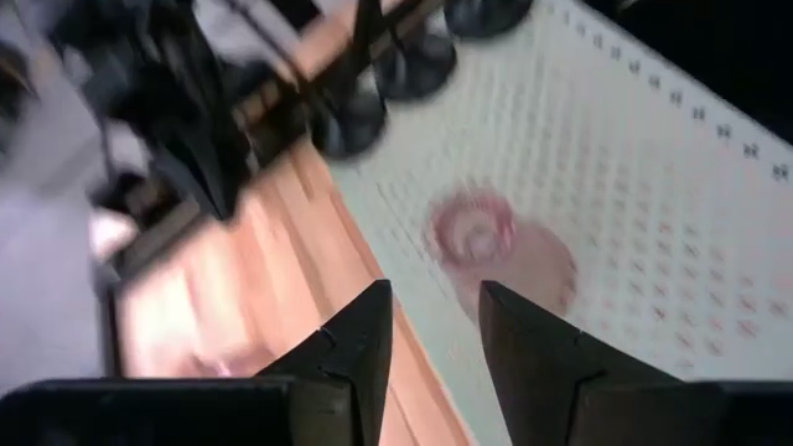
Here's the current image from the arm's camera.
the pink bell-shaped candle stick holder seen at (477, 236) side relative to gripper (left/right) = Right.
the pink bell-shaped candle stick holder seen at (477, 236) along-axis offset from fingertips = 27.8 cm.
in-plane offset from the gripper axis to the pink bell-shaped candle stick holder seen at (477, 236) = Right by 6.7 cm; down by 9.0 cm.
